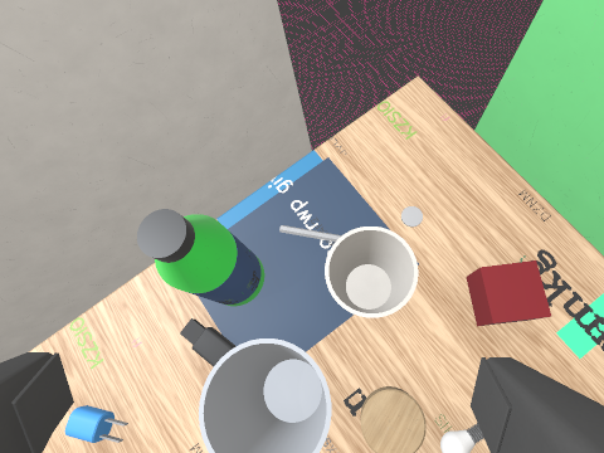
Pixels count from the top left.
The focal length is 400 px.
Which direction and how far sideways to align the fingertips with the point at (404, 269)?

78 mm to the right

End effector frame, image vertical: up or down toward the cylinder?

down

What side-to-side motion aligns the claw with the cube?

158 mm to the right

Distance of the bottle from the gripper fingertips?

around 168 mm

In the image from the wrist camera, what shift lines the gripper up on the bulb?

120 mm to the right, 196 mm down

